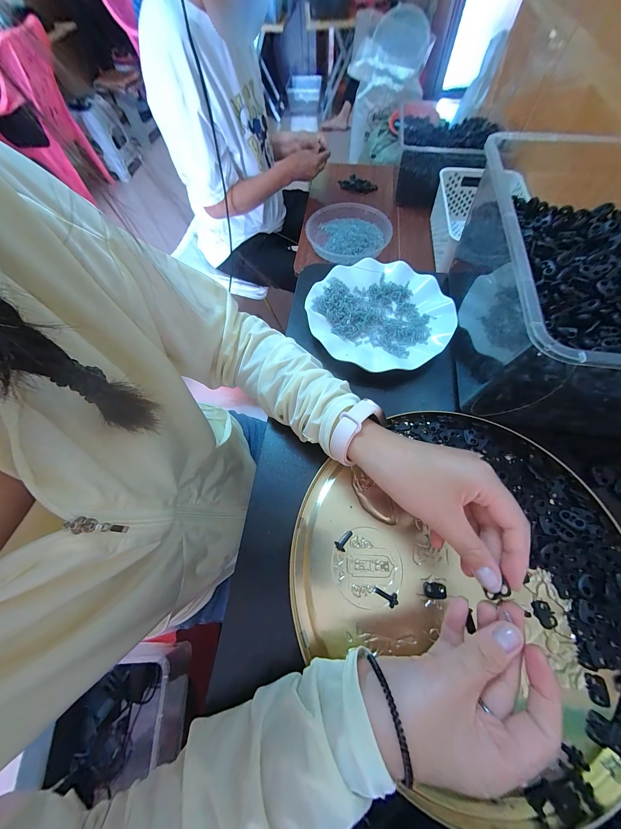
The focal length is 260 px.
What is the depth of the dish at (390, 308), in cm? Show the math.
Opposite edges: (306, 315), (457, 315)
Physical span: about 20.1 cm
Span in the image = 457 - 306 = 151 px
Depth = focal length * physical span / span in the image = 260 * 20.1 / 151 = 34.6 cm
